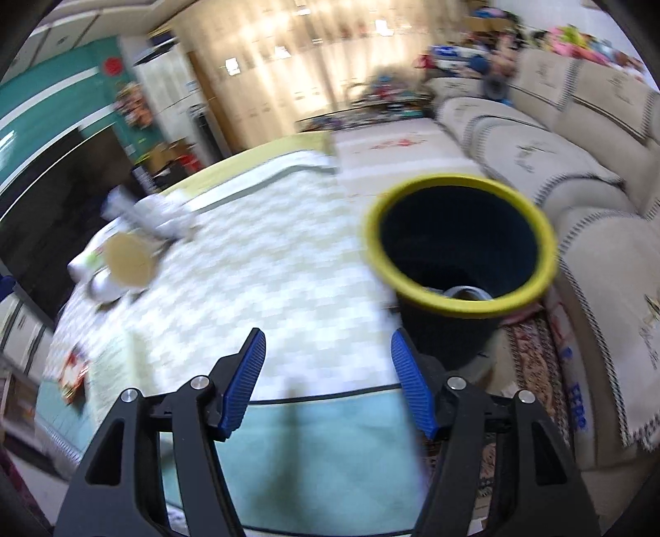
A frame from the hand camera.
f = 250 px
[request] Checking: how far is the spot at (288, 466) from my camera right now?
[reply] Roughly 10.5 cm from the viewpoint.
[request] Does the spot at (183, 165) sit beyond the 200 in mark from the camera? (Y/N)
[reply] N
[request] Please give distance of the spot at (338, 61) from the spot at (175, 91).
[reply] Around 166.6 cm, point to point.
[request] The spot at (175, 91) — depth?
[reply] 168.7 cm.
